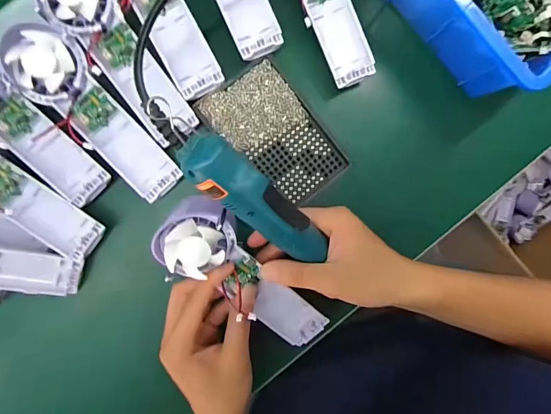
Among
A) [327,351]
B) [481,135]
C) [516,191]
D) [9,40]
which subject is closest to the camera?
[9,40]

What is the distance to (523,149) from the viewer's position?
40.2 cm

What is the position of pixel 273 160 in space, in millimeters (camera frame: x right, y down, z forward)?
(-2, -45, 361)

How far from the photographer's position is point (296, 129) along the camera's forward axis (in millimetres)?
363

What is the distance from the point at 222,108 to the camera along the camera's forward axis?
0.349 m

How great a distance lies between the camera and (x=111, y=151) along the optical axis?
33.6 cm

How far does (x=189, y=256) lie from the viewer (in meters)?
0.294

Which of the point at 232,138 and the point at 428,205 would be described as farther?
the point at 428,205

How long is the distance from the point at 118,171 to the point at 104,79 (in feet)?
0.261

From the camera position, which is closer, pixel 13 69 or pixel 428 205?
pixel 13 69

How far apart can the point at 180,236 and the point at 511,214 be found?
1.012 metres

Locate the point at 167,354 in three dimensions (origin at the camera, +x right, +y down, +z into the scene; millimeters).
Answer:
(-86, 118, 300)

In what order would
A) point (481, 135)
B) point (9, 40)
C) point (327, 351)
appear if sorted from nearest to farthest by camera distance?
1. point (9, 40)
2. point (481, 135)
3. point (327, 351)

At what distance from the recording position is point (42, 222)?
336 mm

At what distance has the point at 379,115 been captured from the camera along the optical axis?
0.429 metres

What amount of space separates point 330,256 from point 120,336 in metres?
0.559

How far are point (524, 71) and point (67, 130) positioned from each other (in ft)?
1.273

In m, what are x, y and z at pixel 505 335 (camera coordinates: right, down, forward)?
(0.198, 0.111, 0.323)

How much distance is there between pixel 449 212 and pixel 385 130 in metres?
0.116

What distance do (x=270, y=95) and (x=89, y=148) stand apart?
0.547ft

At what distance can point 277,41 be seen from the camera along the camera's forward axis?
0.338m

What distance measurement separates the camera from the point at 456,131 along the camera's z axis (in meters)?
0.408

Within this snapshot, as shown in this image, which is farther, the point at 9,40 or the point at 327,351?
the point at 327,351
